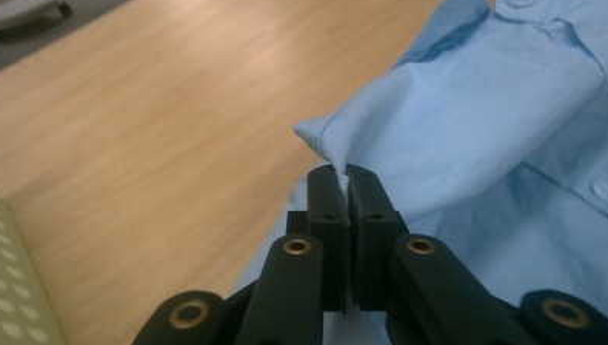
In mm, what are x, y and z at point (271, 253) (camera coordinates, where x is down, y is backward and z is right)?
(17, -69, -7)

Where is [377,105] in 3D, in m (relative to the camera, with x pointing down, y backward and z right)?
(-0.027, -0.134, 0.030)

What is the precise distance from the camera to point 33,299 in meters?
0.183

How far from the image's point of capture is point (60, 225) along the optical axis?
227 mm

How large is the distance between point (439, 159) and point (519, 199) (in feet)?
0.289

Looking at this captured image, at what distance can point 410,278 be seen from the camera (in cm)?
6.2

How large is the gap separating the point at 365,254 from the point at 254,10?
330 millimetres

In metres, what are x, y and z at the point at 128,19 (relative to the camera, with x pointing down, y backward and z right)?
(-0.170, -0.367, -0.195)

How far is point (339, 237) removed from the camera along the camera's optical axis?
78mm

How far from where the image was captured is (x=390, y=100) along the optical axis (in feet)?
0.458

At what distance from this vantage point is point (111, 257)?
0.208 m

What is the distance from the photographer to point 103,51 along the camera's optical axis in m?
0.339

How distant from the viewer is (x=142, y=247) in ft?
0.687

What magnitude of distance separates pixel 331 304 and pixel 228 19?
1.087 feet

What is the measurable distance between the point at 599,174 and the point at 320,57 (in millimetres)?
208

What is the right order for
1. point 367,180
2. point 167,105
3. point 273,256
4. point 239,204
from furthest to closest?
1. point 167,105
2. point 239,204
3. point 367,180
4. point 273,256

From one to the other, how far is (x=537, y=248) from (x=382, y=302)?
0.457ft

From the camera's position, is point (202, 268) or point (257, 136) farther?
point (257, 136)

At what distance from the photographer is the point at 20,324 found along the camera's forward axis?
0.160 m

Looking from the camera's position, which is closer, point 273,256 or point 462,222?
point 273,256

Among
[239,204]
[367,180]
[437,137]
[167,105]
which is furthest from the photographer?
[167,105]

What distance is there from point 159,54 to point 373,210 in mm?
314

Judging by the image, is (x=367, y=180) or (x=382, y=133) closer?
(x=367, y=180)
